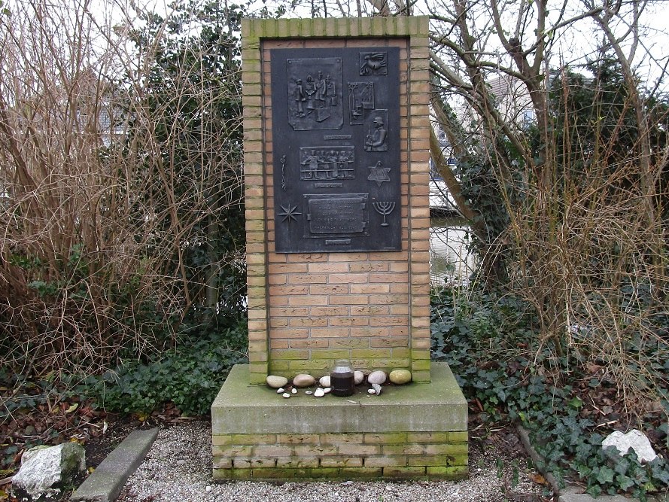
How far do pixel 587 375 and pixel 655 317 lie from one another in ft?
3.52

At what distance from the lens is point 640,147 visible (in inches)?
231

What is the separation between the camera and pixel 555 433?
375 cm

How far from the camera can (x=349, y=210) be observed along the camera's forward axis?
3748mm

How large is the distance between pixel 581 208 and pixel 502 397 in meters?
1.61

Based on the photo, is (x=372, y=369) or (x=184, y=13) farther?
(x=184, y=13)

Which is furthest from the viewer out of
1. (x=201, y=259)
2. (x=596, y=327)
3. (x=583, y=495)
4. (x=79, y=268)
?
(x=201, y=259)

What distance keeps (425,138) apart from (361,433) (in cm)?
205

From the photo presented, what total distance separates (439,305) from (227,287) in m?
2.48

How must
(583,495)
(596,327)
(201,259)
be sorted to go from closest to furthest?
(583,495) < (596,327) < (201,259)

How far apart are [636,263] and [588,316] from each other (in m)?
0.55

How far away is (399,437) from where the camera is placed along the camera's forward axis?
3539 mm

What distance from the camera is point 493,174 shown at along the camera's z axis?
6312 mm

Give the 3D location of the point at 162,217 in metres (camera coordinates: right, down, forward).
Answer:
(-1.73, -0.34, 5.45)

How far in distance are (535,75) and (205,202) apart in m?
4.49

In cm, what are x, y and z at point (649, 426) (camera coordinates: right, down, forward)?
(220, 122, 368)

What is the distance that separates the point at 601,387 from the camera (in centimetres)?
419

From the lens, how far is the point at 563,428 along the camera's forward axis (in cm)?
375

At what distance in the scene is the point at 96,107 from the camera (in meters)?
4.63

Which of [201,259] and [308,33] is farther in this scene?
[201,259]

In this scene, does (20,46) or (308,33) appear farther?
(20,46)

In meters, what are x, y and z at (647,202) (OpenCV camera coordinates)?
(2.71, -0.42, 4.56)

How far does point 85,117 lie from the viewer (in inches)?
191
